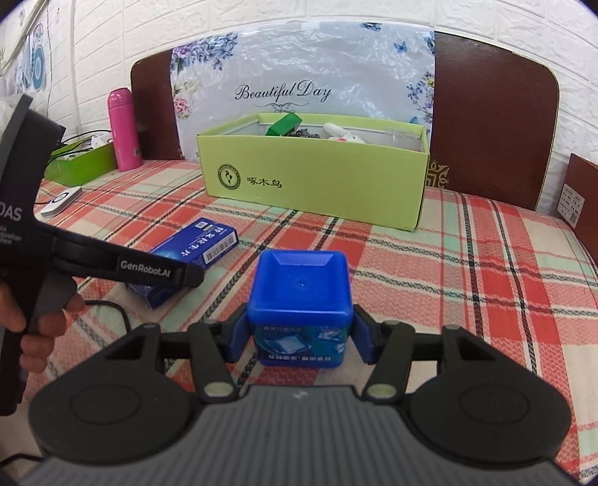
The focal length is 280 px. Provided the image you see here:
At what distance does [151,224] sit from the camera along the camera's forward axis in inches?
12.39

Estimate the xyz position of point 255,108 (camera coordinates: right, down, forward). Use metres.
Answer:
(-0.077, -0.231, 0.438)

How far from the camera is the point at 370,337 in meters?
0.10

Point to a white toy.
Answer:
(344, 137)

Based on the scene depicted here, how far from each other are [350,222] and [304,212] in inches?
2.21

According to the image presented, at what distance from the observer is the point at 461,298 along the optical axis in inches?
8.02

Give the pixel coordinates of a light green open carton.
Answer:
(318, 187)

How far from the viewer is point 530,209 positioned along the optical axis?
33.6cm

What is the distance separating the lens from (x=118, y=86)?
1.759 feet

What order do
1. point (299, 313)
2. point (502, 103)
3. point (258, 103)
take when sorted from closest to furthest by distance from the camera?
point (299, 313) → point (502, 103) → point (258, 103)

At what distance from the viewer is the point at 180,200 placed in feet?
1.18

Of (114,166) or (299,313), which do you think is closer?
(299,313)

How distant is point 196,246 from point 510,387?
0.24 metres

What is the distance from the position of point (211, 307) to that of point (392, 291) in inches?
5.73

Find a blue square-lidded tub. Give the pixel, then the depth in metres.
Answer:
(303, 295), 0.118 metres

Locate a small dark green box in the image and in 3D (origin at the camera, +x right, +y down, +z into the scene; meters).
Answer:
[284,125], at (-0.018, -0.140, 0.316)

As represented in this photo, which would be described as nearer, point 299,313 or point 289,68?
point 299,313

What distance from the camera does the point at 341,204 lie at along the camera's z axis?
0.978 ft

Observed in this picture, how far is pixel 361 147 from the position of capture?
0.25 meters

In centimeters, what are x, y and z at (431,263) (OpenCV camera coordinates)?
(12.5, 2.0, 24.2)

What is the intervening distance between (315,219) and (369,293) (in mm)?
122
